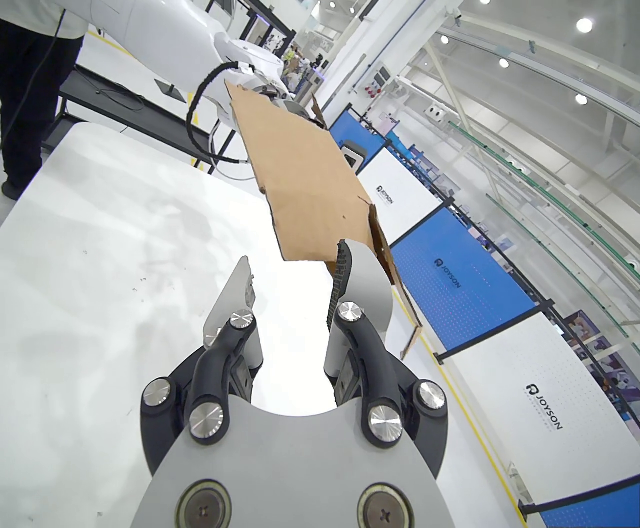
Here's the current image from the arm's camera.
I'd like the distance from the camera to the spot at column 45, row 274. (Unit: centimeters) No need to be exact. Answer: Maybe 27 centimeters.
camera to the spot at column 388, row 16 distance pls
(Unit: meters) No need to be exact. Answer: I'd say 2.76 meters.
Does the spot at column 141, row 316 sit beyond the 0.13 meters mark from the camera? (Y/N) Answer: Y
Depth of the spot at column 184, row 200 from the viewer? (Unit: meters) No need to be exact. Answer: Its depth is about 0.49 meters.
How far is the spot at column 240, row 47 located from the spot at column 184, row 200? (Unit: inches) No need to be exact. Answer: Looks like 12 inches.
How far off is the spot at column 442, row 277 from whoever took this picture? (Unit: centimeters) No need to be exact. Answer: I'd estimate 266 centimeters.
